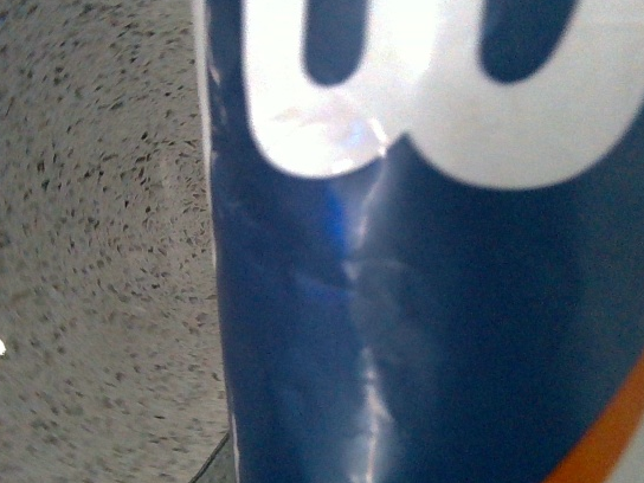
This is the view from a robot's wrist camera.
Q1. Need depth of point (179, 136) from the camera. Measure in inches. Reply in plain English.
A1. 5.9 inches, roughly.

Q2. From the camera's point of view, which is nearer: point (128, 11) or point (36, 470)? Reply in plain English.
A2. I'd say point (36, 470).

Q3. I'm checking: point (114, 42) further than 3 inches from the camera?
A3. yes

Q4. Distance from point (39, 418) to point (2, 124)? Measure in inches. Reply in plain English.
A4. About 3.3 inches.

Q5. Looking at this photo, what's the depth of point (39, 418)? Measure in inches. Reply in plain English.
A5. Looks like 5.1 inches.

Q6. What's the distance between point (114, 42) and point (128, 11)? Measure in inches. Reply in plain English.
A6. Close to 0.5 inches.

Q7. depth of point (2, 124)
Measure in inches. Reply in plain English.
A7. Its depth is about 5.2 inches.

